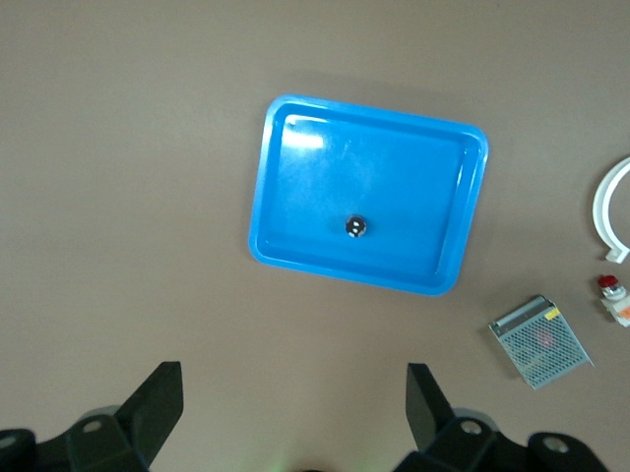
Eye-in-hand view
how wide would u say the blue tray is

about 33.7 centimetres

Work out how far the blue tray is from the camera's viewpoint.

about 62.2 centimetres

